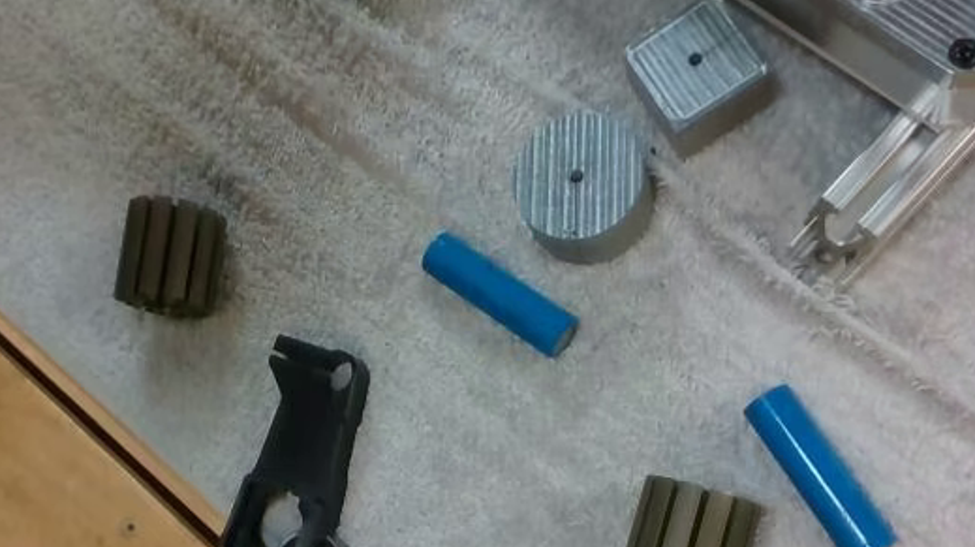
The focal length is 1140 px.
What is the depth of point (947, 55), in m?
0.361
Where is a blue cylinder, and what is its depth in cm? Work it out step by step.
Pixel: (859, 531)
Edge pixels: (799, 490), (842, 459)
Apparent span = sqrt((842 - 799)^2 + (490 - 459)^2) = 53 px
Physical span ≈ 1.7 cm
Distance = focal length * physical span / apparent span = 1140 * 1.7 / 53 = 36.6 cm
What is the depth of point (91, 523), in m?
0.486
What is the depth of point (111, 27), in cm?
53.1
